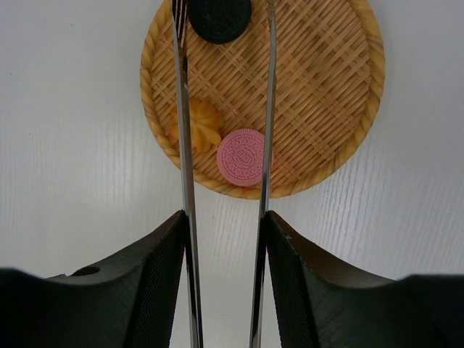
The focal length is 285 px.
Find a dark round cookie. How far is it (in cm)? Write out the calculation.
Pixel: (220, 15)
Edge pixels: (190, 22), (249, 22)
Size in the image = 249 − 190 = 59 px
Physical size ≈ 4.3 cm
Depth = focal length × physical size / size in the image = 285 × 4.3 / 59 = 20.8 cm
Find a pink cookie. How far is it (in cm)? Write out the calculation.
Pixel: (243, 156)
Edge pixels: (237, 185), (242, 128)
Size in the image = √((242 − 237)² + (185 − 128)²) = 57 px
Physical size ≈ 4.3 cm
Depth = focal length × physical size / size in the image = 285 × 4.3 / 57 = 21.5 cm
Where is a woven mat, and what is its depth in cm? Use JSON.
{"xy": [325, 86], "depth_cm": 20.9}
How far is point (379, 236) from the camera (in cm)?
23.6
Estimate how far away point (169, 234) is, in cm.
10.5
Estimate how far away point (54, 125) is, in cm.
25.6
